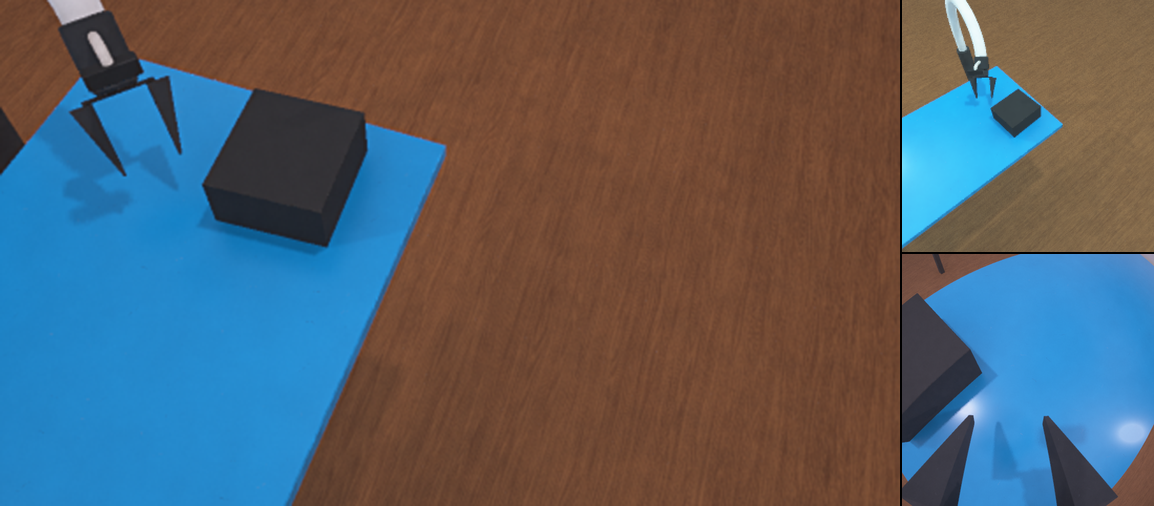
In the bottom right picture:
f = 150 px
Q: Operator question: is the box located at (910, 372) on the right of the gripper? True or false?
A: false
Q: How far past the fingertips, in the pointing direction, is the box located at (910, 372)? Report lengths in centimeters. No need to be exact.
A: 2 cm
